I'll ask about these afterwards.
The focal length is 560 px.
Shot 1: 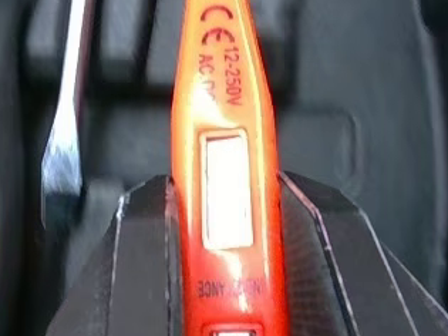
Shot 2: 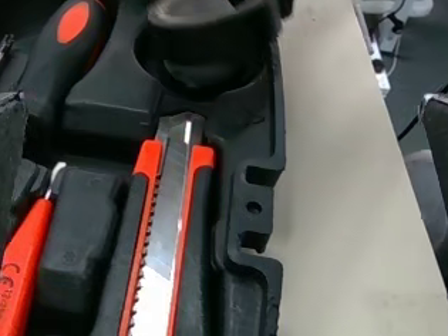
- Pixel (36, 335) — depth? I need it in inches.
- Pixel (36, 335) sits about 6.8 inches away.
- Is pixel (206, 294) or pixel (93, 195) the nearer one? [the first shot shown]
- Pixel (206, 294), it seems.
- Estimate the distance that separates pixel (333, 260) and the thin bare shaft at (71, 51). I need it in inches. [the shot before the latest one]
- Roughly 2.9 inches.
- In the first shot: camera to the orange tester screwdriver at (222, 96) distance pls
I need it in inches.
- Its depth is about 3.7 inches.
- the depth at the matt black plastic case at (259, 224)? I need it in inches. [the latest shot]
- 7.6 inches from the camera.
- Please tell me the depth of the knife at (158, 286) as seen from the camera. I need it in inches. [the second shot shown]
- Estimated at 7.0 inches.
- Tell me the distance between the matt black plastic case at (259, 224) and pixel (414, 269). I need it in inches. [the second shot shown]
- Around 3.0 inches.
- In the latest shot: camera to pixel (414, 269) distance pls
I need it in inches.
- 9.0 inches.
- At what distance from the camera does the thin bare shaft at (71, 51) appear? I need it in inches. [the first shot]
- It's about 4.5 inches away.
